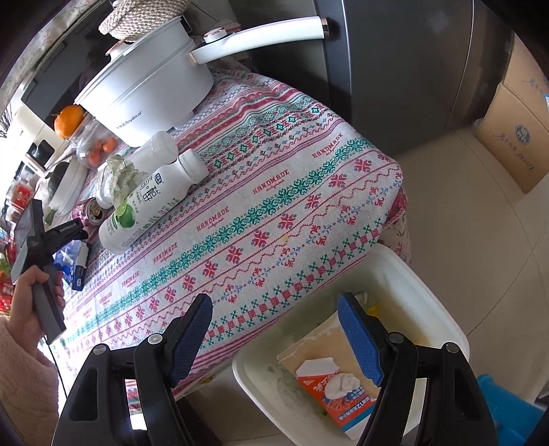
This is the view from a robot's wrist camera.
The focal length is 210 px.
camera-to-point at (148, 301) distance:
8.1 in.
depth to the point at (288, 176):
8.0 in.
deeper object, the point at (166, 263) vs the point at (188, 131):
The point at (188, 131).
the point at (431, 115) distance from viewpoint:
14.7 in.
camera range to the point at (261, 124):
9.3 in.
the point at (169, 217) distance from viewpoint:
9.2 in.
